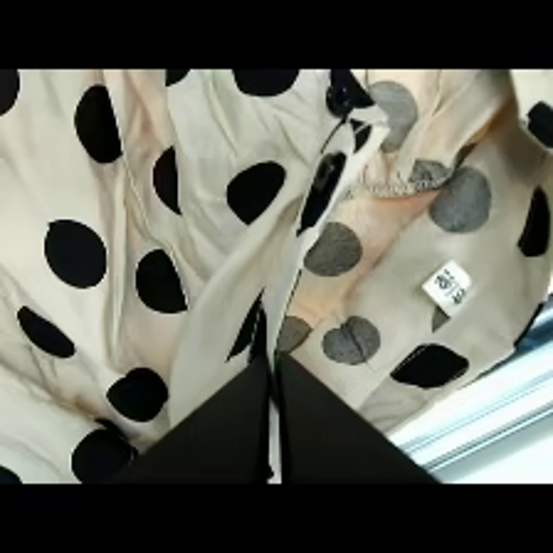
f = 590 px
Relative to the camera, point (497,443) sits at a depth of 30.9 centimeters.
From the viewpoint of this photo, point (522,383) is 29.9 centimeters away.
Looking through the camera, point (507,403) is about 30.2 centimeters away.
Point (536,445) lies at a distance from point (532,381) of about 3.7 centimeters.
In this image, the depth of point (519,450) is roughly 31.0 centimeters.
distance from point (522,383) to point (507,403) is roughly 1.3 centimeters
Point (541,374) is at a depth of 29.7 centimeters.
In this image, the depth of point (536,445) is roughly 30.9 centimeters.
